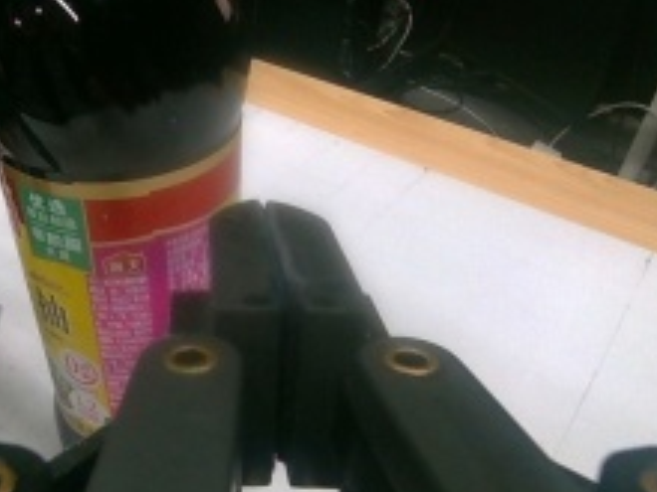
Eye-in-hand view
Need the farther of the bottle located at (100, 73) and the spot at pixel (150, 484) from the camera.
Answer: bottle located at (100, 73)
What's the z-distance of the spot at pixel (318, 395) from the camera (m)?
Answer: 0.081
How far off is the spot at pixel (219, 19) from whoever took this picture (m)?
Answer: 0.127
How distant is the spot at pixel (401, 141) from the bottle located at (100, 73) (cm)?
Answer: 35.3
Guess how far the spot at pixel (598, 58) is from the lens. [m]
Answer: 1.633
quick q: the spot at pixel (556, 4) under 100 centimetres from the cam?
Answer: no
